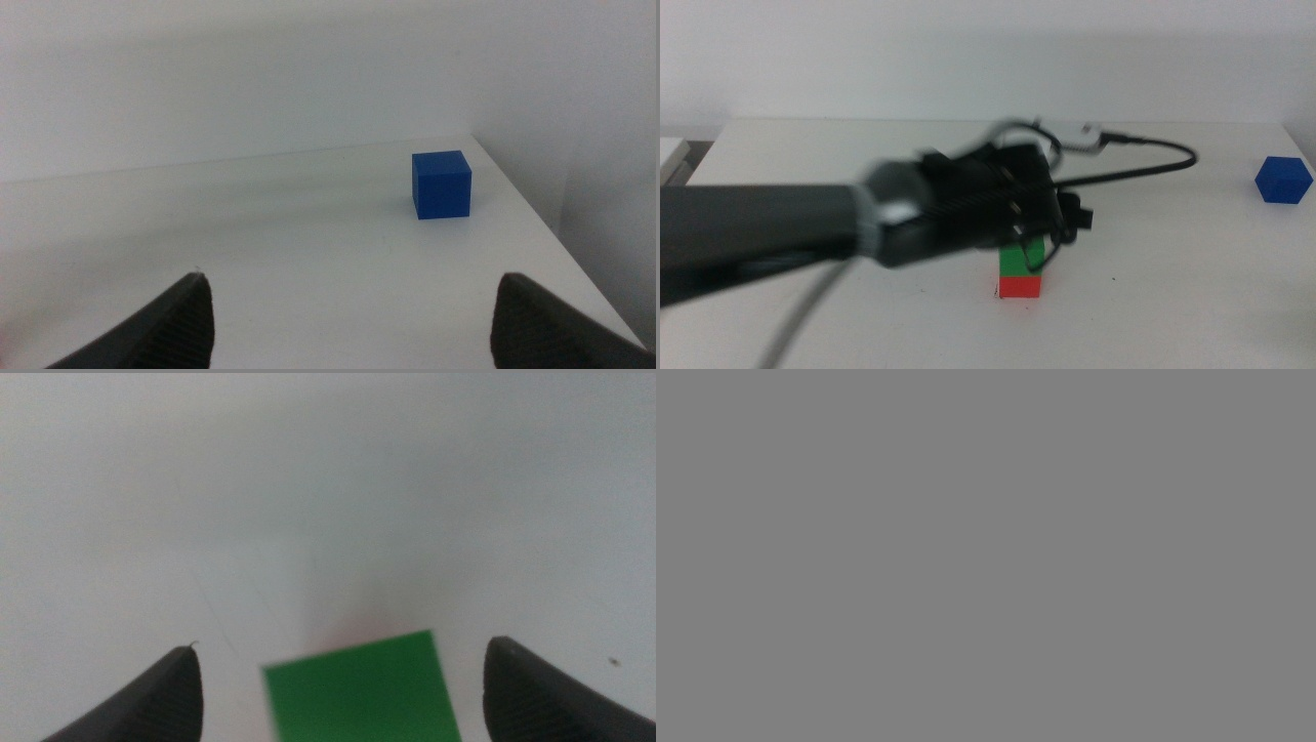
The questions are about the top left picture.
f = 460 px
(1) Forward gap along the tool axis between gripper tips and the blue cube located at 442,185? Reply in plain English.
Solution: Roughly 318 mm ahead of the tips.
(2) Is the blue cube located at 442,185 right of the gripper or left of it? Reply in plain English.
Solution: It's right for the blue cube located at 442,185.
